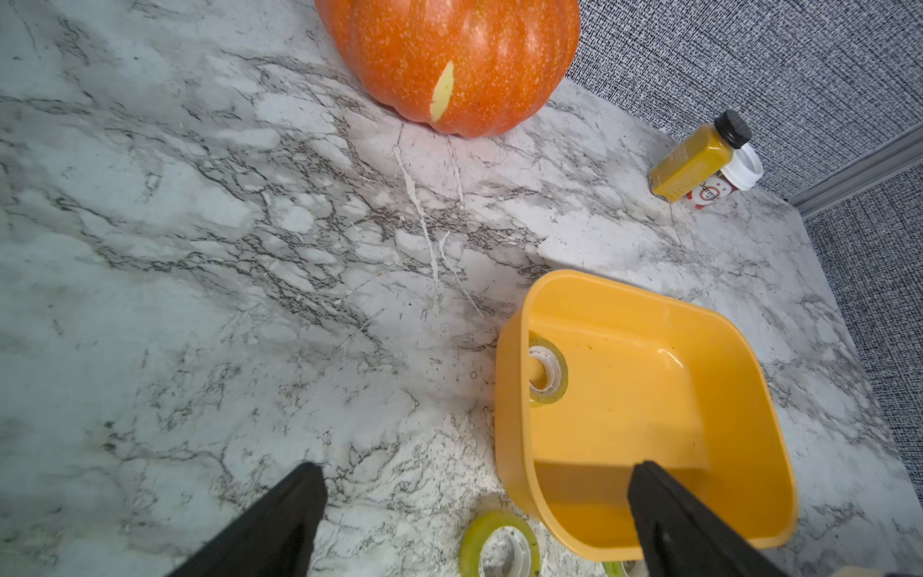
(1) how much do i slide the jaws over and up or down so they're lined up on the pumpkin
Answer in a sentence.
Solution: I'd say 0.3 centimetres to the left and 12.0 centimetres up.
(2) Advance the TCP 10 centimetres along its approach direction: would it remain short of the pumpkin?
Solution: yes
